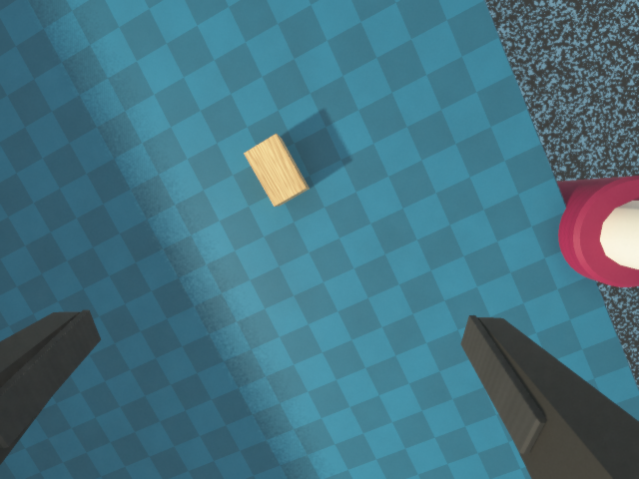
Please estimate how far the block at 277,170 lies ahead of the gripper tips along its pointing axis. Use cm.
Around 18.2 cm
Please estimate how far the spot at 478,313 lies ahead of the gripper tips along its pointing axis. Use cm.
Around 15.5 cm
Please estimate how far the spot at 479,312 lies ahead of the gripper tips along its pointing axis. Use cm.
Around 15.6 cm
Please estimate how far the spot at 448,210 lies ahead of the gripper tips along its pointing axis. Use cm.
Around 18.7 cm
